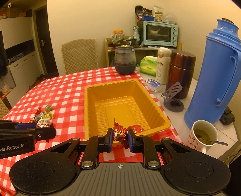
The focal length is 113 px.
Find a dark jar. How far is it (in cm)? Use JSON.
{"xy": [125, 60], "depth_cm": 58.2}
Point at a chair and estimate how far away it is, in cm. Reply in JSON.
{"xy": [80, 56], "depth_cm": 115.1}
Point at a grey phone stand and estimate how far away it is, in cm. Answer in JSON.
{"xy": [173, 107], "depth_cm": 40.1}
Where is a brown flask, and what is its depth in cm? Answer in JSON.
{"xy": [181, 72], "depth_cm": 38.2}
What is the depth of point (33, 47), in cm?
208.7
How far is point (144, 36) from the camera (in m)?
1.055
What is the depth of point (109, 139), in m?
0.098
